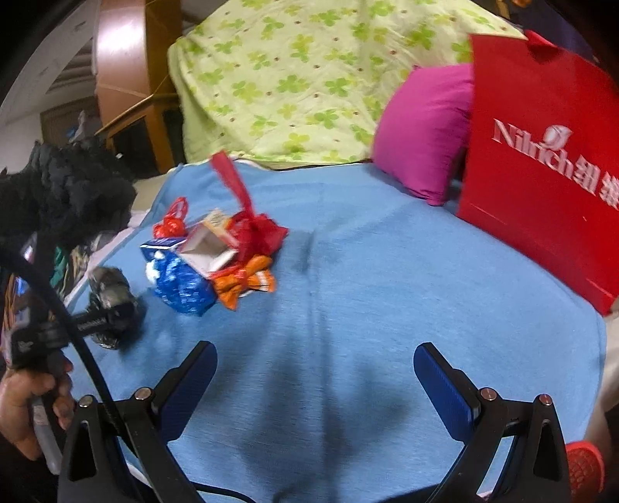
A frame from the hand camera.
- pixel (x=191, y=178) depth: 24.1 in
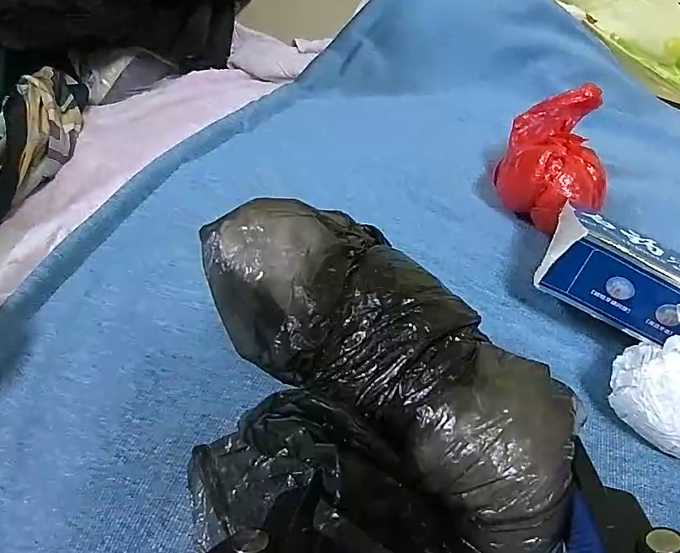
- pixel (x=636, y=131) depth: 15.5 in
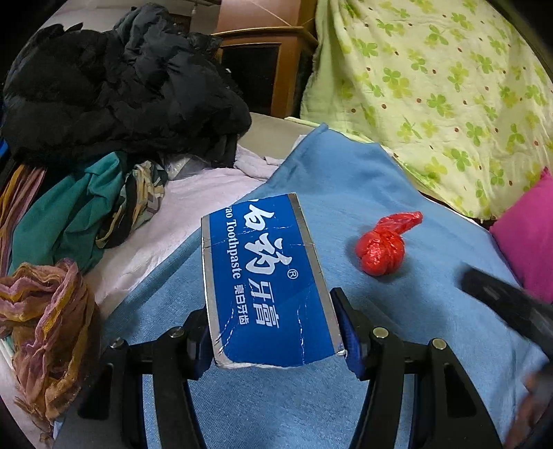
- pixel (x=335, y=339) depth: 3.0 in
